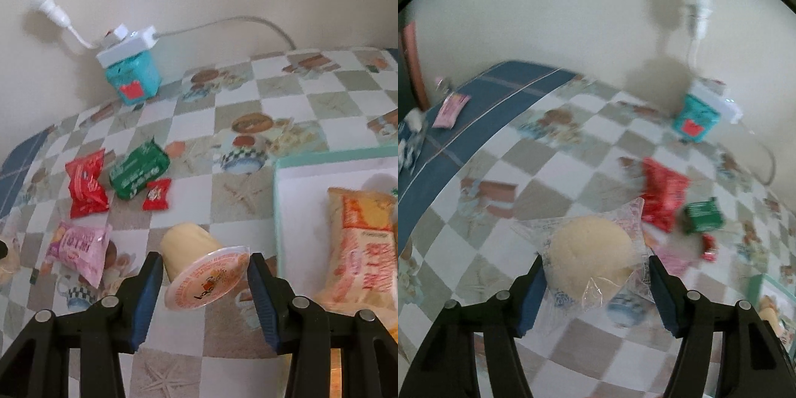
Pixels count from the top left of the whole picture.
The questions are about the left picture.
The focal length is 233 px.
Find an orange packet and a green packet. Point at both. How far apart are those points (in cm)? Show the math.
Orange packet: at (365, 251), depth ≈ 12.8 cm
Green packet: at (140, 168), depth ≈ 26.4 cm
Gap across the image ≈ 19.8 cm
Depth gap = 26.4 - 12.8 = 13.6 cm
Distance = √(gap across the image² + depth gap²) = √(19.8² + 13.6²) = 24.0 cm
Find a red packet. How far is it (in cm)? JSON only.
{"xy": [87, 191], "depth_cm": 26.6}
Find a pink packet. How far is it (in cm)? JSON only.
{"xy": [81, 247], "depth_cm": 21.7}
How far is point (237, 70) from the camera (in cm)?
36.5
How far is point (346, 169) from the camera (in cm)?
19.7
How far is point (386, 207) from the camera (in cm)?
14.2
